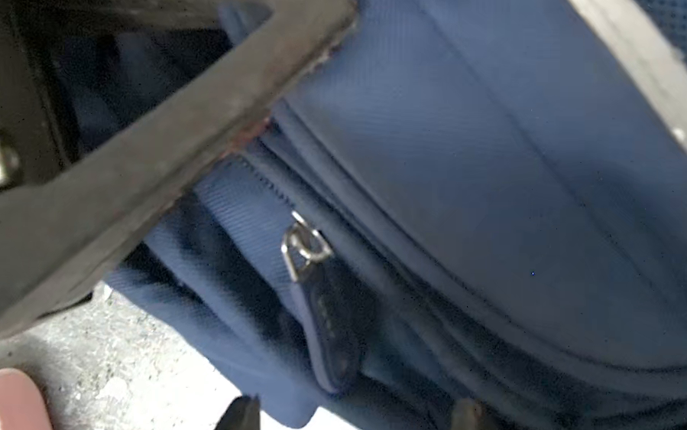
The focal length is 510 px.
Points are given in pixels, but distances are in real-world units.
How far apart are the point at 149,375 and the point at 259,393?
8.7 centimetres

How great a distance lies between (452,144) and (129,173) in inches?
2.45

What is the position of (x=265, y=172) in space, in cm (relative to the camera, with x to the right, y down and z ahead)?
(-1.8, -1.0, 11.8)

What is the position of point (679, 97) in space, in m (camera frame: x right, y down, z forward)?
(0.064, -0.021, 0.093)

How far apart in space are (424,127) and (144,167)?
0.055 meters

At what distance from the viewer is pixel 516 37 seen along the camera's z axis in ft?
0.319

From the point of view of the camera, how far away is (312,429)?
0.222 meters

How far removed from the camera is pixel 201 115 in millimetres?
88

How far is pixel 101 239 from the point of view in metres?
0.084

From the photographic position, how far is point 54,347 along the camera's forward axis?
249 millimetres

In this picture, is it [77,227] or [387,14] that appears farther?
[387,14]

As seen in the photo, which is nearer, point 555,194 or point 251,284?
point 555,194

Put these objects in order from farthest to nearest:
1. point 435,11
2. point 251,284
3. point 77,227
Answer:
point 251,284 > point 435,11 > point 77,227

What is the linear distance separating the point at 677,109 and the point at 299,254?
0.086 m

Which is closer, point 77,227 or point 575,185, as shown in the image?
point 77,227

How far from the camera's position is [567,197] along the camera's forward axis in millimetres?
106

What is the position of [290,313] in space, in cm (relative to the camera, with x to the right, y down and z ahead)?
(-1.5, 2.4, 14.8)

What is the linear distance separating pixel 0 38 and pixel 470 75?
0.283 feet

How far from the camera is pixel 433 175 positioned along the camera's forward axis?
108 mm

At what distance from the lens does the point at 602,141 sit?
0.098m

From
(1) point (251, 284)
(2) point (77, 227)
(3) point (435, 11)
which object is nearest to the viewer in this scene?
(2) point (77, 227)

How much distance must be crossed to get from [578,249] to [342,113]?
0.056 meters

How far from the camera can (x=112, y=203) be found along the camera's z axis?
82 mm
